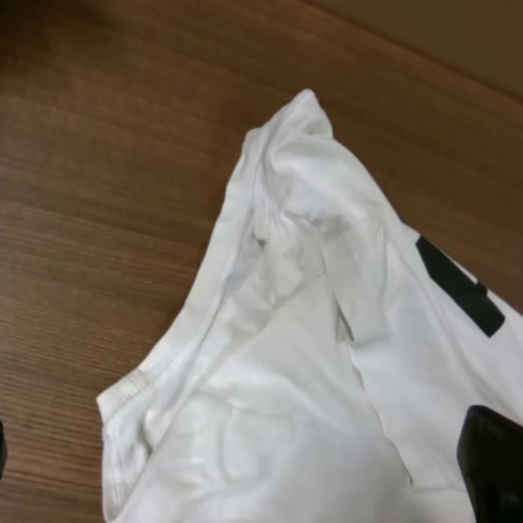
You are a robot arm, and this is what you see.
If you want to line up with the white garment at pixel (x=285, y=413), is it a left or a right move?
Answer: Right.
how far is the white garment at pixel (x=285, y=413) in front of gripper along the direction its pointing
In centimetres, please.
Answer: ~13.0 centimetres.
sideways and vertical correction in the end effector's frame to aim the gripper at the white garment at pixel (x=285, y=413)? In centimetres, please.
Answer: 2.8 centimetres to the right / 12.1 centimetres down.
